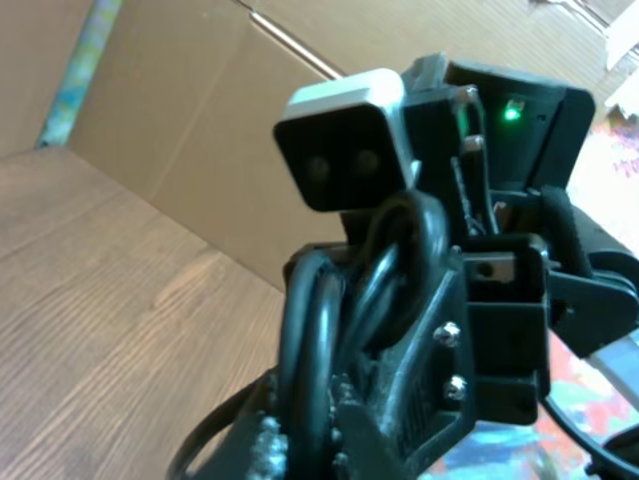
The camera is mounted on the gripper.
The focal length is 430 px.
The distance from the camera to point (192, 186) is 89.1 centimetres.
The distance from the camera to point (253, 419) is 7.0 centimetres.
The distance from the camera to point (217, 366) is 69.1 centimetres.
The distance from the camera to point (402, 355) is 11.8 centimetres.
